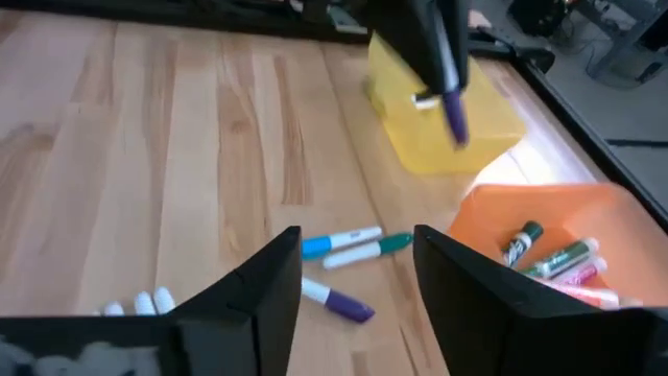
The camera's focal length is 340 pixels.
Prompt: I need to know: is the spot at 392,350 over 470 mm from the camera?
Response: no

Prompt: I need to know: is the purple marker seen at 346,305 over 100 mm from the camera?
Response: yes

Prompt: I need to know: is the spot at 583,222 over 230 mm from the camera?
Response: yes

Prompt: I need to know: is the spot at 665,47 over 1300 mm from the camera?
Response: yes

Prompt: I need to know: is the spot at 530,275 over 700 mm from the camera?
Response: no

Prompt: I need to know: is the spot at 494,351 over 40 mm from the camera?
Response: yes

